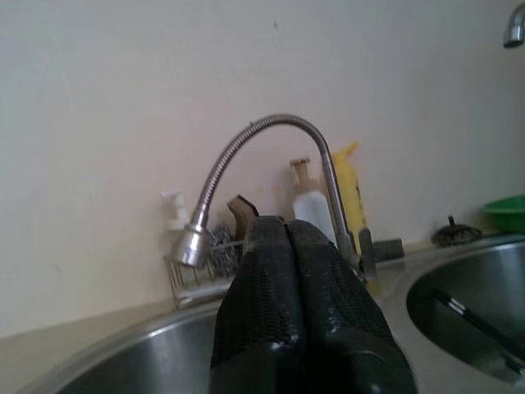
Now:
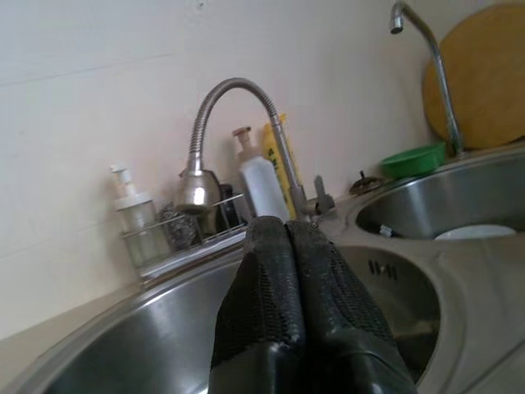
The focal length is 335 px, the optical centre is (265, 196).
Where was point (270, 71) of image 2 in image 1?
[346, 95]
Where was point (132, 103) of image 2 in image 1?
[197, 128]
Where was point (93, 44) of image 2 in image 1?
[169, 74]
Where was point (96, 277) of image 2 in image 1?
[149, 285]
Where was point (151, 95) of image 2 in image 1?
[215, 121]
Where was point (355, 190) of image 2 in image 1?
[439, 238]
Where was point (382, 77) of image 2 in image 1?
[506, 98]
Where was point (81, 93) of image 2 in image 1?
[155, 119]
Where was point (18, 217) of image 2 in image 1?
[96, 224]
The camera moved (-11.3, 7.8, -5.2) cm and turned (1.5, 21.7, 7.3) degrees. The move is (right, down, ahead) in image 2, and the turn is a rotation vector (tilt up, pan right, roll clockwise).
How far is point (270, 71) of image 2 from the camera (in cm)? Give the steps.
In image 1: (346, 95)
Lens distortion: small
Without the rotation = (346, 95) rotated by (-1.5, -21.7, -7.3) degrees = (205, 104)
Disparity in x = 205 − 270 = -65 px
Pixels from centre = 205 − 265 = -60 px
Depth = (focal length × move right − pixels from centre × move ahead) / disparity = (335 × (-11.3) − (-60) × (-5.2)) / (-65) = (-3785.5 − 312) / (-65) = -4097.5 / (-65) = 63.0 cm
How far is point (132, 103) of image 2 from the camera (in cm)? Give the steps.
In image 1: (197, 128)
Lens distortion: small
Without the rotation = (197, 128) rotated by (-1.5, -21.7, -7.3) degrees = (37, 146)
Disparity in x = 37 − 132 = -95 px
Pixels from centre = 37 − 265 = -228 px
Depth = (focal length × move right − pixels from centre × move ahead) / disparity = (335 × (-11.3) − (-228) × (-5.2)) / (-95) = (-3785.5 − 1185.6) / (-95) = -4971.1 / (-95) = 52.3 cm
